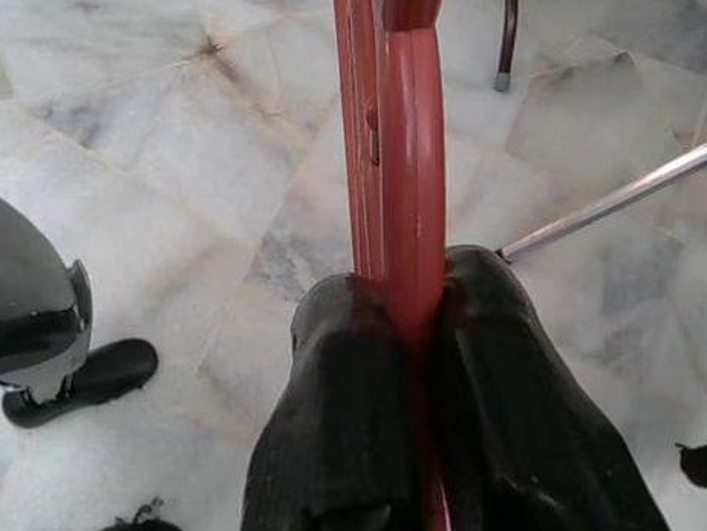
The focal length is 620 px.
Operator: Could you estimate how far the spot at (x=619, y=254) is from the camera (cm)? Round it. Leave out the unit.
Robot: 94
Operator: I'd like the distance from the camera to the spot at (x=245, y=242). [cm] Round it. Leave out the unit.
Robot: 86
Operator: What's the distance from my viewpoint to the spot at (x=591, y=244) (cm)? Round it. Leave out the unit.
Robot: 94
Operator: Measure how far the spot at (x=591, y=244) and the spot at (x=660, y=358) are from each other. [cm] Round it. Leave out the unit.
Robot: 20
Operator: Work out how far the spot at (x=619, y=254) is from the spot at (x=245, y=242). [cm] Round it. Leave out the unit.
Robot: 57
